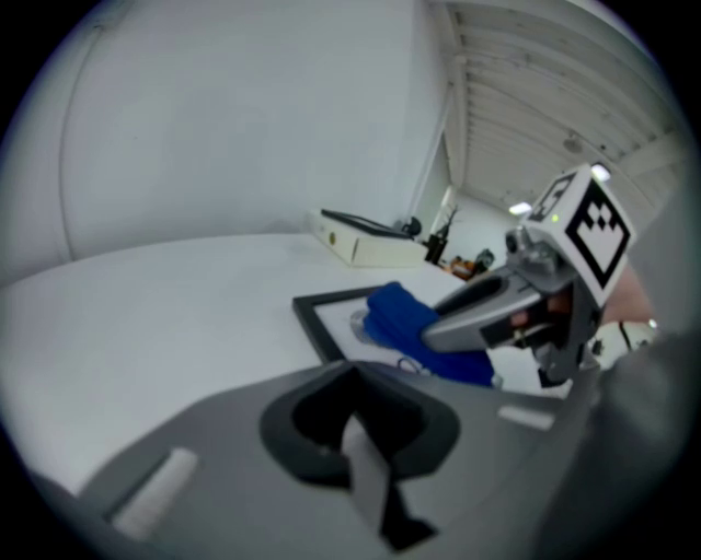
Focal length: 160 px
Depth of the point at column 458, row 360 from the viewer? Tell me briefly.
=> Close to 12.1 cm.
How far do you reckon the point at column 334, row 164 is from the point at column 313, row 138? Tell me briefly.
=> About 13.7 cm.
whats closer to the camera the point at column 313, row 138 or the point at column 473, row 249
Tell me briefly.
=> The point at column 313, row 138 sits closer.
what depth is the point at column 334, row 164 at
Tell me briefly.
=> Roughly 53.9 cm.
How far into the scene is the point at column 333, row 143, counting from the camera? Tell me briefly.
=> 48.1 cm, roughly.
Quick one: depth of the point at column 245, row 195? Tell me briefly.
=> Estimated at 36.0 cm.
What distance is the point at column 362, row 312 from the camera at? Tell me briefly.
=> Around 18.4 cm.
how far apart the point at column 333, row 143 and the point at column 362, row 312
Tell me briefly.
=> About 60.0 cm apart.
